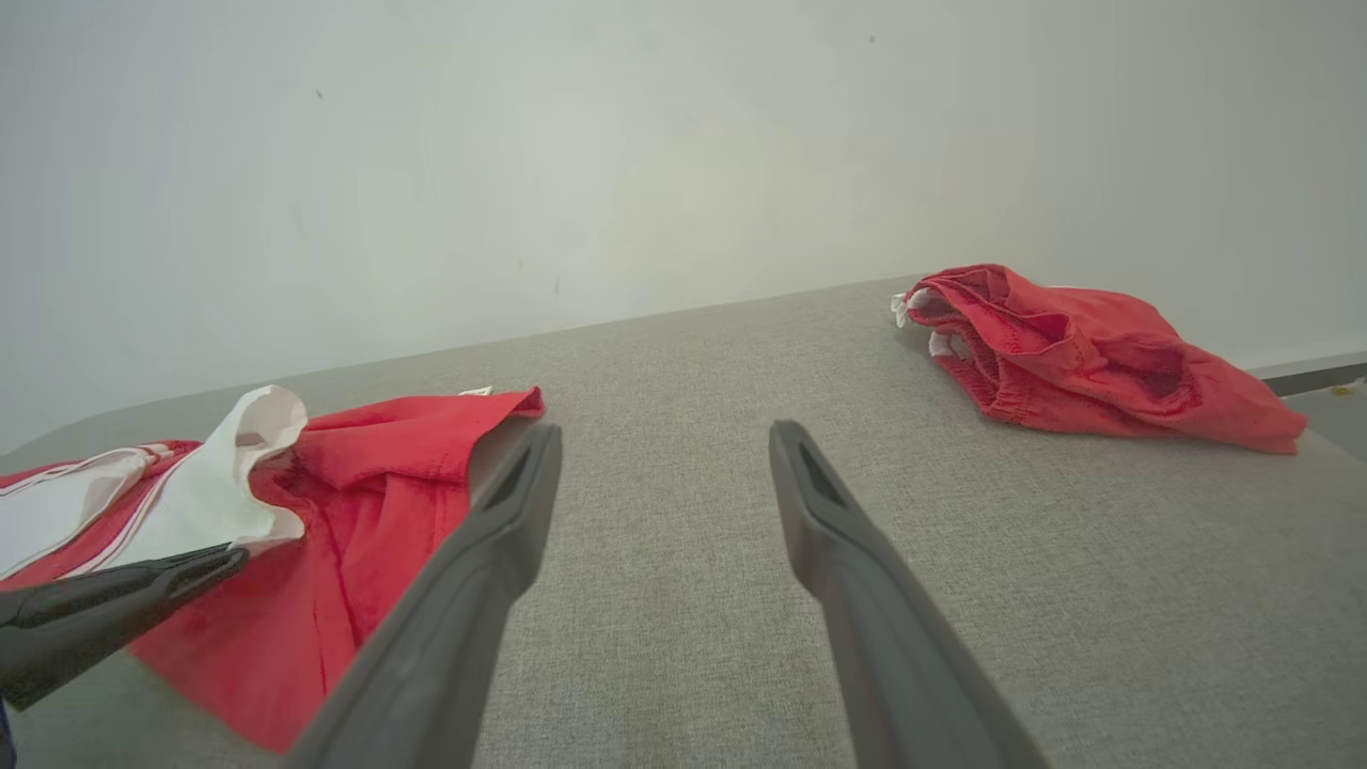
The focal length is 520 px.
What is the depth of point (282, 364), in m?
0.670
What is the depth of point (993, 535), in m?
0.221
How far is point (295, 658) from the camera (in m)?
0.198
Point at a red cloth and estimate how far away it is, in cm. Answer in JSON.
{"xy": [253, 649], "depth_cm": 21.2}
